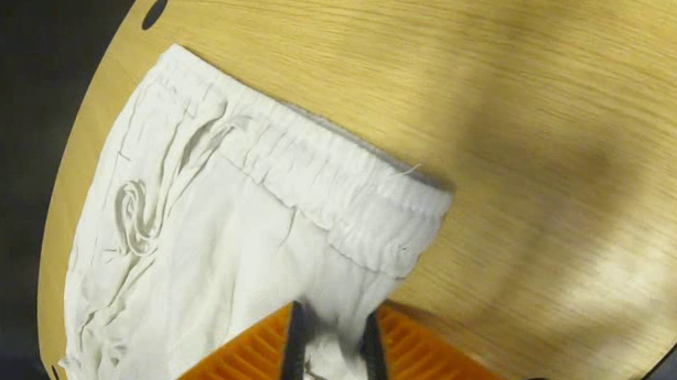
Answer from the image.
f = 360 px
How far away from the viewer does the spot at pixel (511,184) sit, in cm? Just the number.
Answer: 12.5
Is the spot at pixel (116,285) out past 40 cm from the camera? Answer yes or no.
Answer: No
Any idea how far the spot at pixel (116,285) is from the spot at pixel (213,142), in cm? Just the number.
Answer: 18.6
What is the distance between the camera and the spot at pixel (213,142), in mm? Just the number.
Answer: 213
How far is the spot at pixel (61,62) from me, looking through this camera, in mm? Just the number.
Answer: 388
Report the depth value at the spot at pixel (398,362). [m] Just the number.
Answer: 0.097
